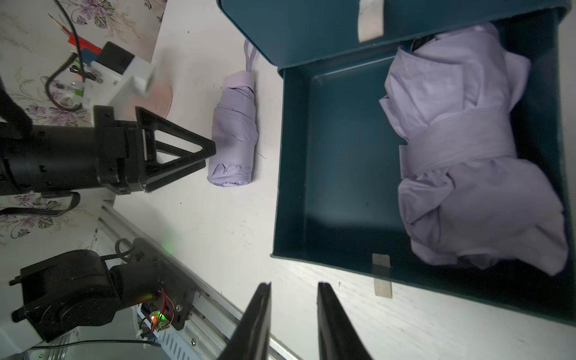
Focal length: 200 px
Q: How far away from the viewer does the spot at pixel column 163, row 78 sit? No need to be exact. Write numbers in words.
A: forty-five centimetres
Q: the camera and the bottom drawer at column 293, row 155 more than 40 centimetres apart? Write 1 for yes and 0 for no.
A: 0
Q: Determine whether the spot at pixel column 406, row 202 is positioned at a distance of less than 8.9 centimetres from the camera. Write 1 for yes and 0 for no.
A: 0
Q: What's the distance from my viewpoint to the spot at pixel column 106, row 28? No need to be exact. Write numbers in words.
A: forty-seven centimetres
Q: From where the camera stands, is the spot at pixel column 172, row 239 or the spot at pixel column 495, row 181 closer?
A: the spot at pixel column 495, row 181
